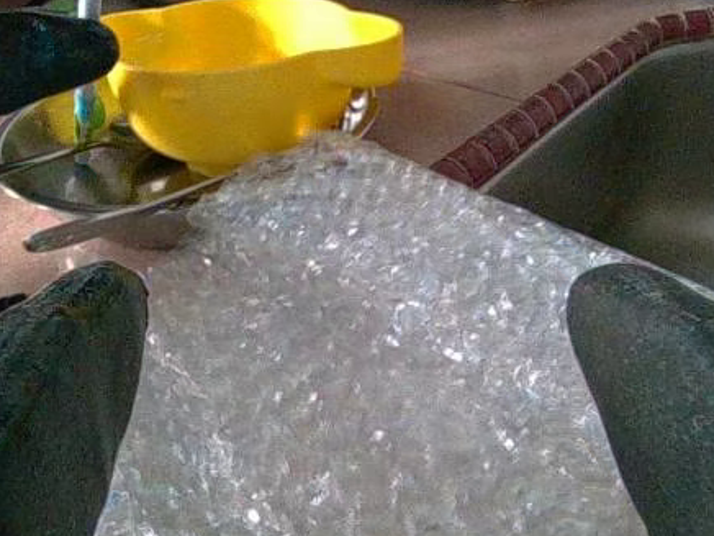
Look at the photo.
1. Quick sanity check: the spot at pixel (249,225) more than 11 cm out from the camera?
Yes
2. Okay, how far behind the spot at pixel (33,517) does the spot at pixel (457,412) sit (cm)? No need to be exact. Leave out the unit.
8
3. Estimate how far from the lens the spot at pixel (513,146) is. (Unit: cm) No need to be exact. Leave out the unit.
31
4. At what distance from the camera does the spot at pixel (138,107) appear (cm)? No need to be exact. Leave out the unit.
24
